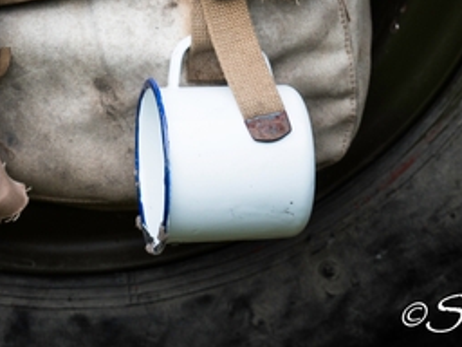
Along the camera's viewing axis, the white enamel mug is 783 mm out.
